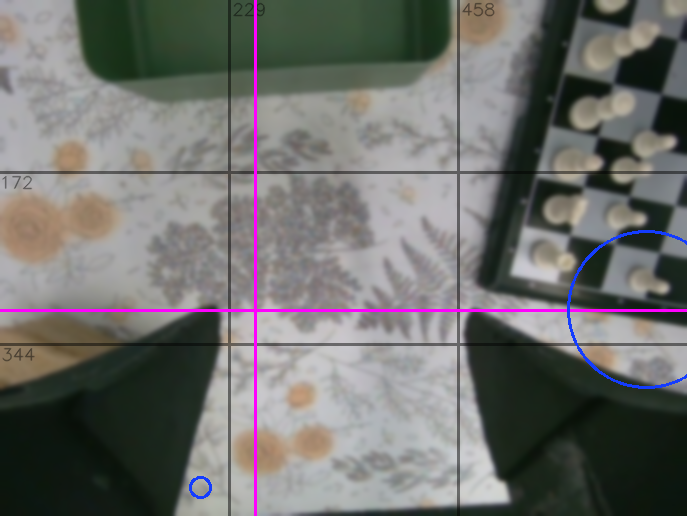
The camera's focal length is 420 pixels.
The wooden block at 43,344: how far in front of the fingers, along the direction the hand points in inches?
1.4 in in the pointing direction.
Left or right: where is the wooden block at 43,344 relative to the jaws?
My answer: left.
